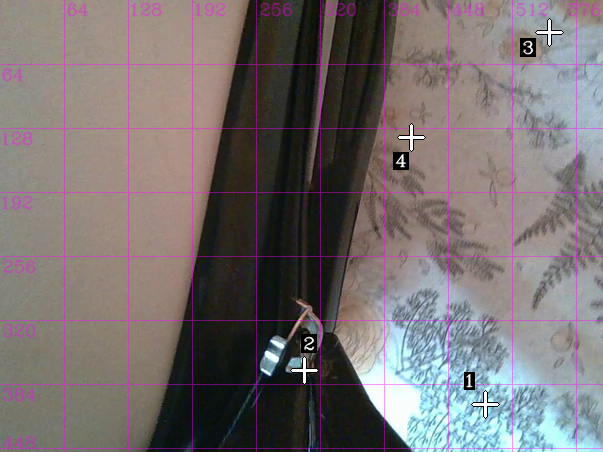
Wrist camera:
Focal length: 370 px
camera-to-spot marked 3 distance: 17.3 centimeters
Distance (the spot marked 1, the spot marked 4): 12.4 centimeters
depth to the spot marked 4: 18.0 centimeters
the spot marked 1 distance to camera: 15.1 centimeters
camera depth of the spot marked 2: 7.2 centimeters
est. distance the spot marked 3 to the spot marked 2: 19.7 centimeters
